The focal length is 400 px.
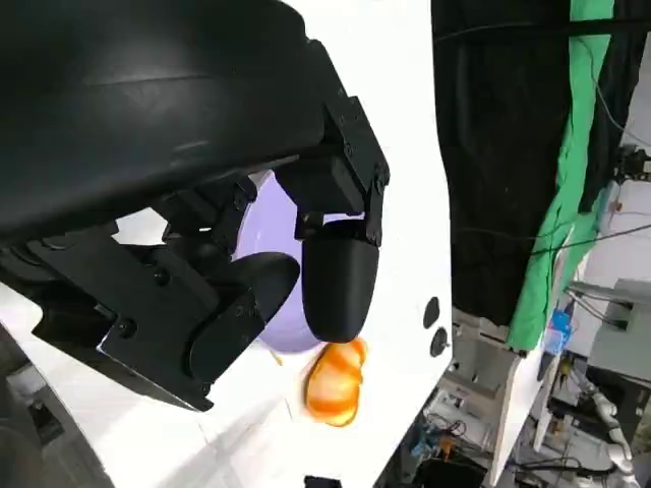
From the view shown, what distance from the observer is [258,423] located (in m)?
0.391

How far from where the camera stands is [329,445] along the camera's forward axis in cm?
50.3

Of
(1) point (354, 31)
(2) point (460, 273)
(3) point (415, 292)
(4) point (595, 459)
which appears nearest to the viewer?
(1) point (354, 31)

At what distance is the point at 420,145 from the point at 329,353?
11.78 inches

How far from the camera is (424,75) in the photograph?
51.3 cm

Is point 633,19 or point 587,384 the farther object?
point 587,384

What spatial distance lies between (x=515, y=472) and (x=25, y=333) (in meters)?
2.940

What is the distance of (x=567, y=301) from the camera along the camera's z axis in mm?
1488

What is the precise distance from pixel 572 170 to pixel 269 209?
0.787 m

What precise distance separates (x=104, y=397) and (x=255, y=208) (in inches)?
6.81

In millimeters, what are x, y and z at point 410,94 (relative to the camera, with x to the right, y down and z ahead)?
(99, -189, 495)

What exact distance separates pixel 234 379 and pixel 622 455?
2.457 m

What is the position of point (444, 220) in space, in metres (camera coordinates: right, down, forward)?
(0.183, -0.041, 0.648)

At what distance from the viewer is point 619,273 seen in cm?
185.3

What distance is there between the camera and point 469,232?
3.252ft

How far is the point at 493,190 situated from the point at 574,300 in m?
0.905

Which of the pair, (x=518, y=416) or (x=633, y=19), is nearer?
(x=633, y=19)

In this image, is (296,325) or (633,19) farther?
(633,19)

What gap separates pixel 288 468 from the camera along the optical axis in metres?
0.444

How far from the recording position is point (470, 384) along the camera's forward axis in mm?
1468

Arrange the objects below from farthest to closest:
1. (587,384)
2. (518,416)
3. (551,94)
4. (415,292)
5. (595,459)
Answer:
(595,459)
(587,384)
(518,416)
(551,94)
(415,292)

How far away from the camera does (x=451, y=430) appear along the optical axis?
104.35 inches

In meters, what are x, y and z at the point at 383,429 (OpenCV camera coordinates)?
(0.083, 0.288, 0.621)
